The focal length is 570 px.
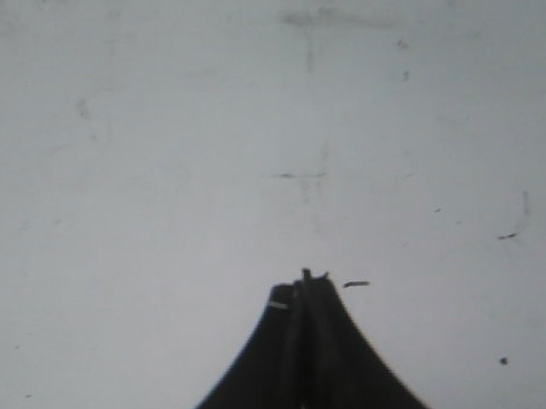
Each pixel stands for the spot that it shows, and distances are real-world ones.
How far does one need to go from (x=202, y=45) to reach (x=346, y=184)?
0.15 meters

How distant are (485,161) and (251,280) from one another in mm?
168

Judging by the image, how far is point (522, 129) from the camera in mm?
368

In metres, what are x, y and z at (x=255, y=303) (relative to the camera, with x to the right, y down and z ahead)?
(-0.010, 0.058, 0.341)

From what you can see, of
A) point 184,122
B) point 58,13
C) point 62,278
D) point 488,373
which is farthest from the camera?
point 58,13

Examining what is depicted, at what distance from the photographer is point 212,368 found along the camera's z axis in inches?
12.98

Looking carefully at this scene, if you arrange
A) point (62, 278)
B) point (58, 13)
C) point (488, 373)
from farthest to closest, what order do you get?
point (58, 13) > point (62, 278) > point (488, 373)

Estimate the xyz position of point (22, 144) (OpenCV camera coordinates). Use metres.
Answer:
(-0.166, -0.040, 0.383)

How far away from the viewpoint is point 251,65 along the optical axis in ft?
1.30

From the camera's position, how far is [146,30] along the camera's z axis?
41.0cm

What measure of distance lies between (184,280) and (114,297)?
0.04 metres

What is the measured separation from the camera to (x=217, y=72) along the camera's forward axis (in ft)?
1.30

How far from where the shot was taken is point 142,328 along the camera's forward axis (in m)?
0.34

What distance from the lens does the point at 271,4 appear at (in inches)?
16.22

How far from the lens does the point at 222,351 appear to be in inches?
13.09

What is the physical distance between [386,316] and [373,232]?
51mm

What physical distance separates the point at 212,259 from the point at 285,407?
11.02 inches

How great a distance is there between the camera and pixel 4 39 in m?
0.41

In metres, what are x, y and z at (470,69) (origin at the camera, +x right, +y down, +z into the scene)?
(0.137, -0.093, 0.385)

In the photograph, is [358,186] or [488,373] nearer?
[488,373]

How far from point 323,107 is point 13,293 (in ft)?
0.74
